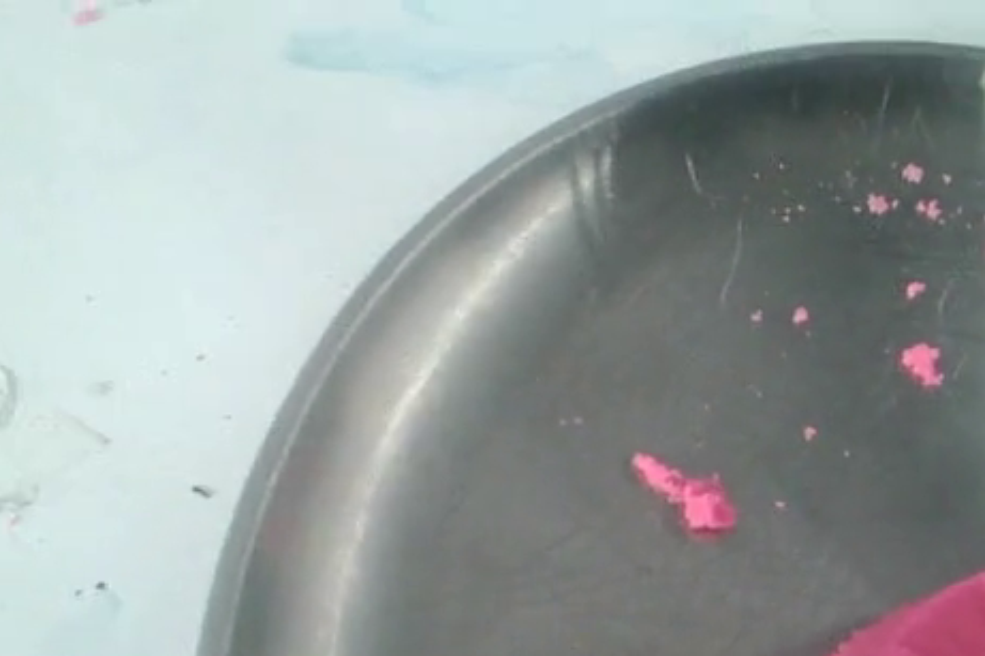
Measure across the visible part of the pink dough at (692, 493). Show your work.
Physical size ≈ 1.7 cm
Opposite edges: (656, 457), (727, 528)
Apparent size = √((727 - 656)² + (528 - 457)²) = 100 px
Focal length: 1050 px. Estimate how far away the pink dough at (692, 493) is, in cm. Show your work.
Distance from the camera = focal length · physical size / apparent size = 1050 · 1.7 / 100 = 17.9 cm
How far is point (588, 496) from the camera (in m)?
0.174
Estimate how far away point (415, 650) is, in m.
0.157
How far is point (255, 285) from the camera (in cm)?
18.8
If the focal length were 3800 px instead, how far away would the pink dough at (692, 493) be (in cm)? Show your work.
Distance from the camera = focal length · physical size / apparent size = 3800 · 1.7 / 100 = 64.6 cm
